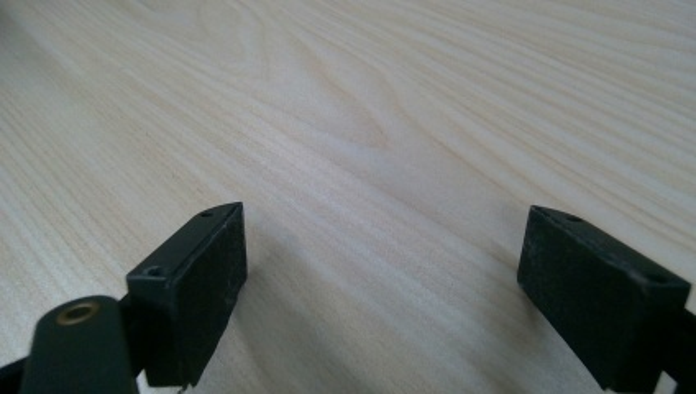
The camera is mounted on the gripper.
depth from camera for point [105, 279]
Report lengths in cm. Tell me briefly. The depth is 10.4 centimeters.
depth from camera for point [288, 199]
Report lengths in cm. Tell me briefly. The depth is 11.7 centimeters.
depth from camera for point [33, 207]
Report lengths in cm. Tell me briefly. The depth is 11.6 centimeters.
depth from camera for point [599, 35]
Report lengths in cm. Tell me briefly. The depth is 15.5 centimeters.
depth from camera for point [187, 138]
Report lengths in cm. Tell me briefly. The depth is 12.9 centimeters.
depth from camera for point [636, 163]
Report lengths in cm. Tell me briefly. The depth is 12.3 centimeters.
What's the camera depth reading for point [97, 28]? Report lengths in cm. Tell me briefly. Its depth is about 15.9 centimeters.
